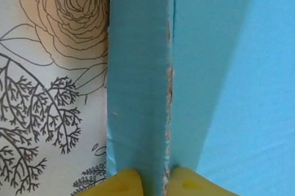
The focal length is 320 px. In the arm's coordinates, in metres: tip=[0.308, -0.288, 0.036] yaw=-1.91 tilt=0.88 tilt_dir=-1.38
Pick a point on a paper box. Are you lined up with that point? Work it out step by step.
Paper box: pixel (269, 55)
Going straight down, the gripper lands at: (109, 169)
Error right in the image: about 0.057 m
Error up in the image: about 0.038 m
Image right, in the arm's axes = (cos(yaw), sin(yaw)) = (cos(-1.91), sin(-1.91)) = (-0.333, -0.943)
Image up, in the arm's axes = (-sin(yaw), cos(yaw)) = (0.943, -0.333)
Move = error right * image right + error up * image up = 0.057 * (-0.333, -0.943) + 0.038 * (0.943, -0.333) = (0.017, -0.066) m
New position = tip + move = (0.308, -0.288) + (0.017, -0.066) = (0.325, -0.354) m
Distance to move = sqrt(0.017^2 + (-0.066)^2) = 0.068 m
Lined up (within 0.02 m)? 0.068 >= 0.02, so no
